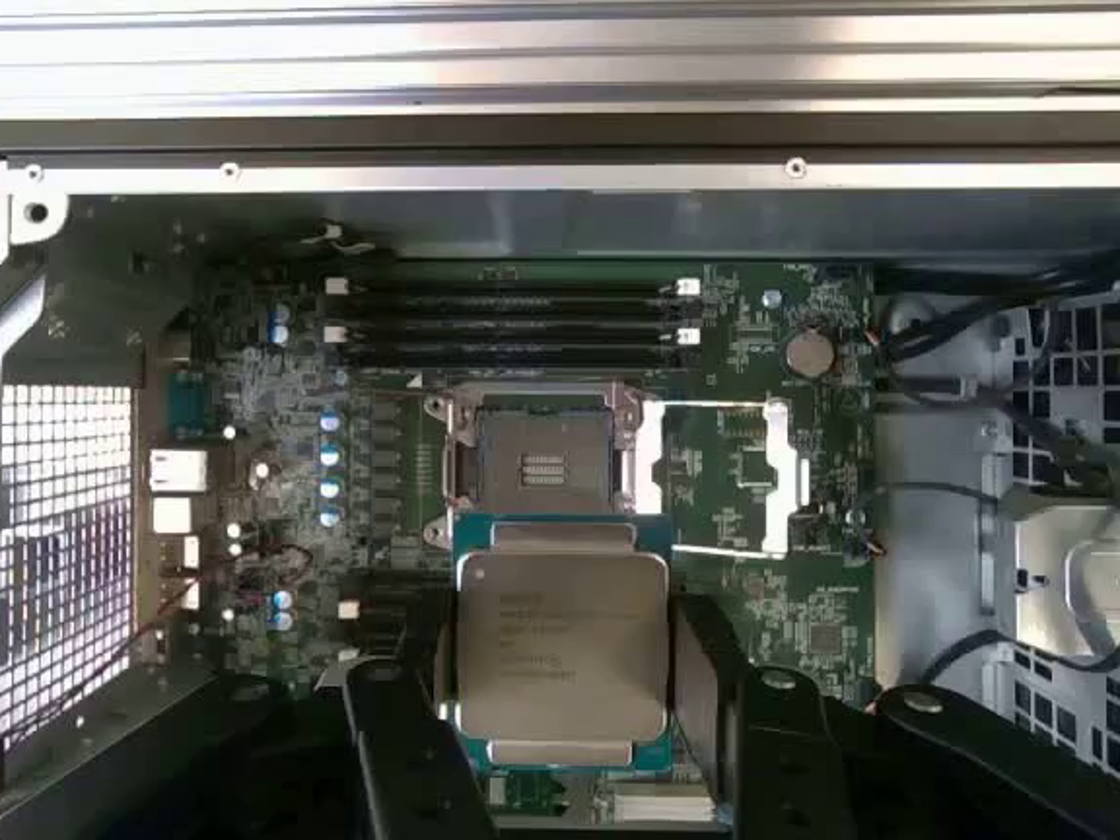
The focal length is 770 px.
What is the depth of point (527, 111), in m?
0.185
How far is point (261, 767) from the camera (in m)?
0.096
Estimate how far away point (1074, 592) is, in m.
0.245
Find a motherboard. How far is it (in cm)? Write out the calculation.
Position in the image: (380, 397)
Edges: (226, 470), (868, 485)
Apparent size = sqrt((868 - 226)**2 + (485 - 470)**2) = 642 px
Actual size ~ 27.7 cm
Distance from the camera = focal length * actual size / apparent size = 770 * 27.7 / 642 = 33.2 cm
